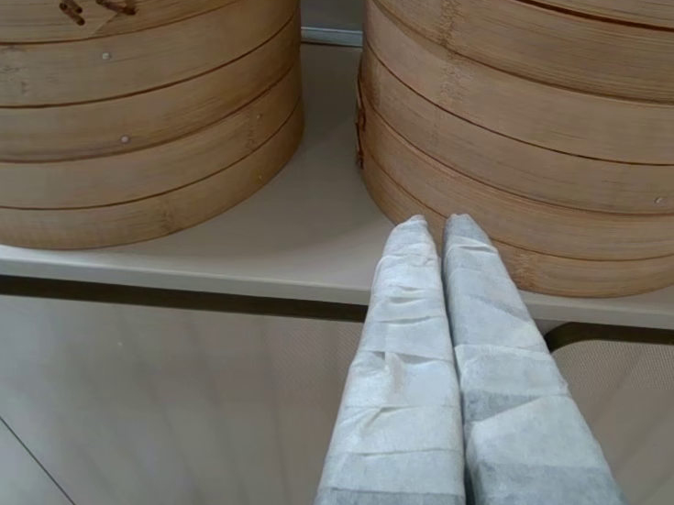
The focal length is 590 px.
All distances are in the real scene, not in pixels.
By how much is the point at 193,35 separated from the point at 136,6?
3.1cm

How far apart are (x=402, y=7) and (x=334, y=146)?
0.521 ft

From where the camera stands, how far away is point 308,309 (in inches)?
13.65

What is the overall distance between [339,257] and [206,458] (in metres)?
0.254

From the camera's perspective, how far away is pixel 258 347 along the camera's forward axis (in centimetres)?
37.3

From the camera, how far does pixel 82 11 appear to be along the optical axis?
0.863 ft

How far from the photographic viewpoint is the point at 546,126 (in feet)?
0.800

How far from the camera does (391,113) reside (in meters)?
0.309

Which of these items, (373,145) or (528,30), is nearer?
(528,30)

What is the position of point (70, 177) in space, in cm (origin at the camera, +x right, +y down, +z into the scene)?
(-13.9, -3.9, 32.2)

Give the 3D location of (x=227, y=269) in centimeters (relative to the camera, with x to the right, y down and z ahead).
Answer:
(-6.1, 1.0, 34.3)

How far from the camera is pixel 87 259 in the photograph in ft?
1.165

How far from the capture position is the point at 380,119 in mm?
325

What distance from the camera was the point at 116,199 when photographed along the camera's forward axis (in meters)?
0.337

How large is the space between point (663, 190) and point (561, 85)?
0.232 feet

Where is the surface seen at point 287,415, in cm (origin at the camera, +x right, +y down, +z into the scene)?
(-3.5, 11.8, 43.3)

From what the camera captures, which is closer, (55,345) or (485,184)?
(485,184)

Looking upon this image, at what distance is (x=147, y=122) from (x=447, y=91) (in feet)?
0.505

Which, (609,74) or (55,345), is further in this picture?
(55,345)

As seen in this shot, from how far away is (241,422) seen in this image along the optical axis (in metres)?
0.448

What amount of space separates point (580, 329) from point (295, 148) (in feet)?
0.725
